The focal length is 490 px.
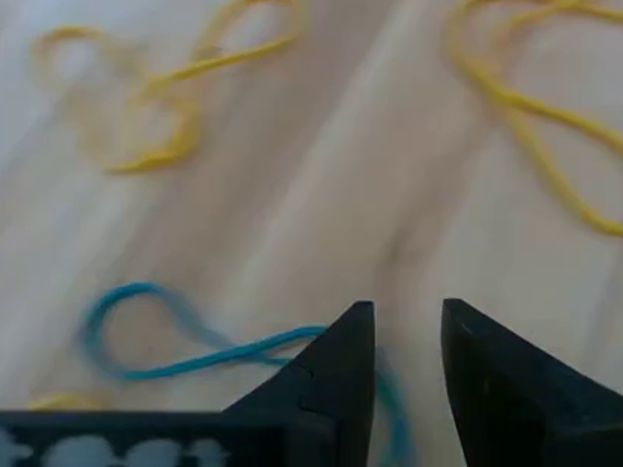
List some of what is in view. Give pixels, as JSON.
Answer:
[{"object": "blue band", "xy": [185, 344]}]

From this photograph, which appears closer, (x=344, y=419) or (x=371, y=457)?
(x=344, y=419)

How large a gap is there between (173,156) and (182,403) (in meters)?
0.072

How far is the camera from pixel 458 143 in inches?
5.38

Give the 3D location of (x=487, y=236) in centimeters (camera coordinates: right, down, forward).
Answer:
(4.6, 0.1, 12.4)

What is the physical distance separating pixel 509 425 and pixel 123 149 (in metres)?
0.135

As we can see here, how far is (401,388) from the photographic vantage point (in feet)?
0.373

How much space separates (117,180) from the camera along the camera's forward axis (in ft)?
0.500

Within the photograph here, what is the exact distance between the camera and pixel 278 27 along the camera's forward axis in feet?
0.546

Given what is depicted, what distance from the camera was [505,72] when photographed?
0.470ft

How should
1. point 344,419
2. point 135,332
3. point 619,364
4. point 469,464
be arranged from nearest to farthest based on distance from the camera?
point 344,419 → point 469,464 → point 619,364 → point 135,332

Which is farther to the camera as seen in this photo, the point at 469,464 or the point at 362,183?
the point at 362,183

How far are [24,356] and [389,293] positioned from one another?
9.7cm

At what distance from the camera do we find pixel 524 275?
0.118 meters

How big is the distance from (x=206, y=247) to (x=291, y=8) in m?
0.090

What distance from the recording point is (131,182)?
15.1 cm

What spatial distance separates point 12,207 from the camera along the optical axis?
0.510ft

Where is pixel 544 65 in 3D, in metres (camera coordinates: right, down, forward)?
(0.071, -0.052, 0.142)
